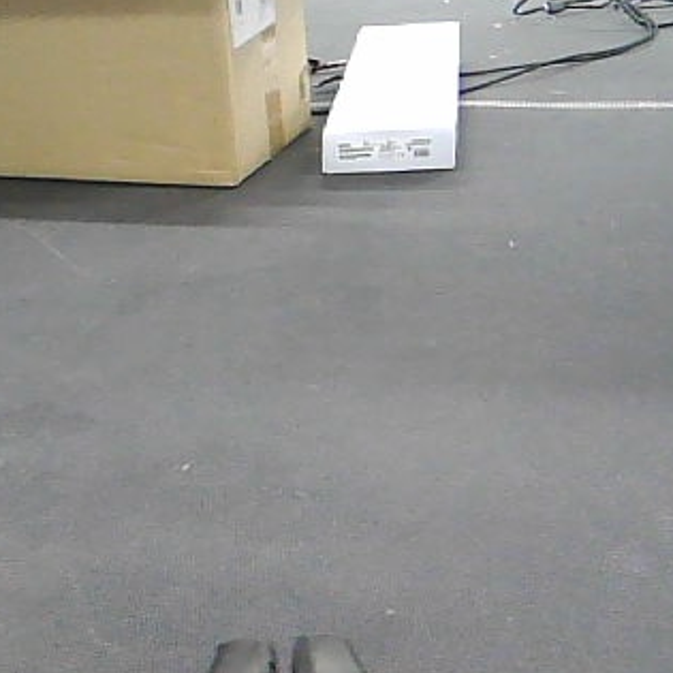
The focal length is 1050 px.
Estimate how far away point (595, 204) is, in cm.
98.3
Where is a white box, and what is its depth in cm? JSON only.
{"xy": [394, 114], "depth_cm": 113.8}
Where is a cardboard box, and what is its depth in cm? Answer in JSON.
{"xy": [165, 80], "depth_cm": 107.2}
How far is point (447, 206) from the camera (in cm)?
101.2
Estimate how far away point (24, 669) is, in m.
0.451
